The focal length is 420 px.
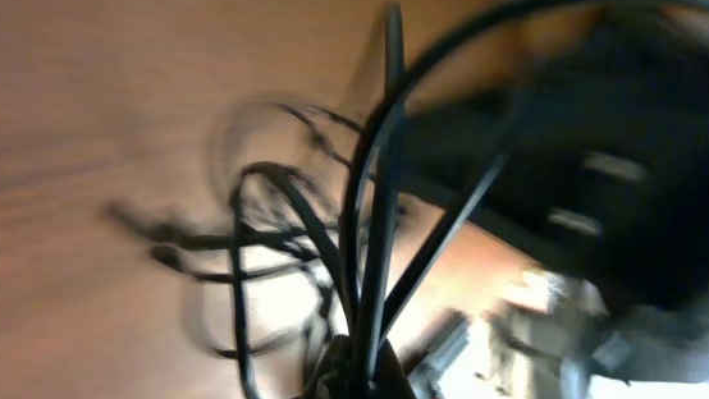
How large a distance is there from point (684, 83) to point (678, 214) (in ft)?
0.11

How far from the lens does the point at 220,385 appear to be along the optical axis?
35.0 centimetres

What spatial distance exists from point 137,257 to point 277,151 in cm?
14.5

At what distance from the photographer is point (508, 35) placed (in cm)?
69.7

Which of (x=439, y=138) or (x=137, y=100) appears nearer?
(x=439, y=138)

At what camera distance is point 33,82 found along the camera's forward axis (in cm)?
26.0

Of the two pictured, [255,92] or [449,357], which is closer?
[255,92]

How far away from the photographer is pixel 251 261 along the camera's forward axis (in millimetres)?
368

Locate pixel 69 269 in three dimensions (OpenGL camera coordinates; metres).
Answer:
(-0.185, -0.046, -0.275)

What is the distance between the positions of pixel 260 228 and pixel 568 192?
0.29 meters

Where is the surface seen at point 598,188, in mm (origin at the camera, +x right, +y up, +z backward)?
(70, 3, -116)

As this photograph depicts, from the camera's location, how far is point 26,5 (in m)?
0.26

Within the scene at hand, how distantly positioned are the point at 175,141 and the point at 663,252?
0.31 m

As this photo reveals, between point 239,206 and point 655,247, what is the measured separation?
0.31 meters

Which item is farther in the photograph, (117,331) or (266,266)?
(266,266)

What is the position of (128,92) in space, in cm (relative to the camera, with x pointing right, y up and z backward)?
(-15.7, 7.4, -29.7)

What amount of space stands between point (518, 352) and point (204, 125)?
8.923 ft

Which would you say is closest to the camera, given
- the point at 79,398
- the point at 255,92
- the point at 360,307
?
the point at 360,307

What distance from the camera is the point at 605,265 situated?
12.0cm

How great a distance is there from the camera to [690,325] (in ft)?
0.36

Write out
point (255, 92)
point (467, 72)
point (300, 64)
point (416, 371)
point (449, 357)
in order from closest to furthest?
point (255, 92), point (300, 64), point (416, 371), point (449, 357), point (467, 72)

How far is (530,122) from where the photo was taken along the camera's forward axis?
11.5cm

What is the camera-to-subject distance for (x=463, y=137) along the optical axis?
0.398 ft
